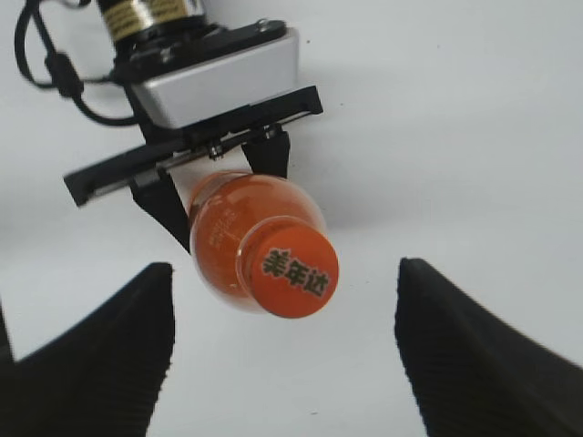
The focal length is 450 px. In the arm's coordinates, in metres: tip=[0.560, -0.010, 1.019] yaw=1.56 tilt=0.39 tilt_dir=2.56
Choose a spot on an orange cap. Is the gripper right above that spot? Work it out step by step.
Orange cap: at (294, 268)
Where the gripper would land: (276, 278)
Offset right in the picture ≈ 0.006 m
Offset up in the picture ≈ 0.003 m
Picture right, in the arm's axes = (cos(yaw), sin(yaw)) = (cos(1.56), sin(1.56)) = (0.011, 1.000)
Picture up, in the arm's axes = (-sin(yaw), cos(yaw)) = (-1.000, 0.011)
Move = offset right × picture right + offset up × picture up = 0.006 × (0.011, 1.000) + 0.003 × (-1.000, 0.011) = (-0.003, 0.006) m
Target = tip + move = (0.560, -0.010) + (-0.003, 0.006) = (0.557, -0.004) m
Length of the move = √((-0.003)² + 0.006²) = 0.007 m
Lined up (within 0.02 m)? 0.007 < 0.02, so yes
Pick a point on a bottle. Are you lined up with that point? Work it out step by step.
Bottle: at (261, 250)
Where the gripper would land: (276, 278)
Offset right in the picture ≈ -0.004 m
Offset up in the picture ≈ 0.009 m
Picture right, in the arm's axes = (cos(yaw), sin(yaw)) = (cos(1.56), sin(1.56)) = (0.011, 1.000)
Picture up, in the arm's axes = (-sin(yaw), cos(yaw)) = (-1.000, 0.011)
Move = offset right × picture right + offset up × picture up = -0.004 × (0.011, 1.000) + 0.009 × (-1.000, 0.011) = (-0.009, -0.004) m
Target = tip + move = (0.560, -0.010) + (-0.009, -0.004) = (0.551, -0.014) m
Length of the move = √((-0.009)² + (-0.004)²) = 0.010 m
Lined up (within 0.02 m)? 0.010 < 0.02, so yes
